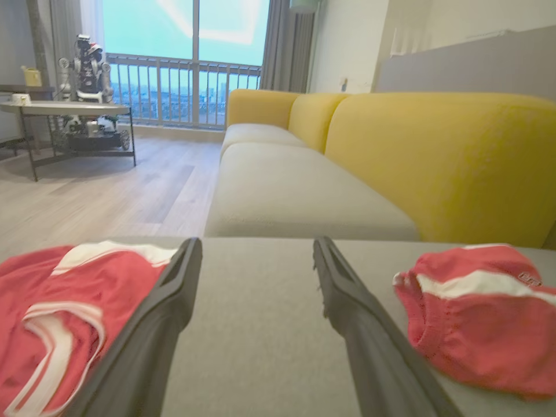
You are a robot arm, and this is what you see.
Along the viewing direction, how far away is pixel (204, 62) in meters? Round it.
3.7
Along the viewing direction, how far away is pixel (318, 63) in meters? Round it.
3.1
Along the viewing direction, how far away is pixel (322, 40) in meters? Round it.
3.0
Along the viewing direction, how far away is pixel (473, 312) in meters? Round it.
0.3
